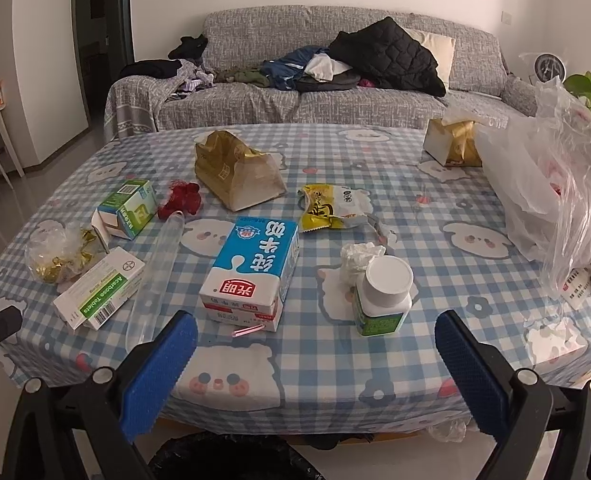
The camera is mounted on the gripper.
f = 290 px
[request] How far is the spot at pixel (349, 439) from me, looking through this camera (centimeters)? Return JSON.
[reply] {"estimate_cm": 40}
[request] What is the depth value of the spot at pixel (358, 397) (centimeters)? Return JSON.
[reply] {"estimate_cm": 20}
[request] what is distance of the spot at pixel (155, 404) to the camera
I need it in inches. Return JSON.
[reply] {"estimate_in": 3}
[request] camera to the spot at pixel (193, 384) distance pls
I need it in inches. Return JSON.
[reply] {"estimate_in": 8}
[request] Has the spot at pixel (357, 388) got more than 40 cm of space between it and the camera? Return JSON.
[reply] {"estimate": false}
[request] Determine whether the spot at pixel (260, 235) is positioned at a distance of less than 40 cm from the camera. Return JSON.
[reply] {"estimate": true}
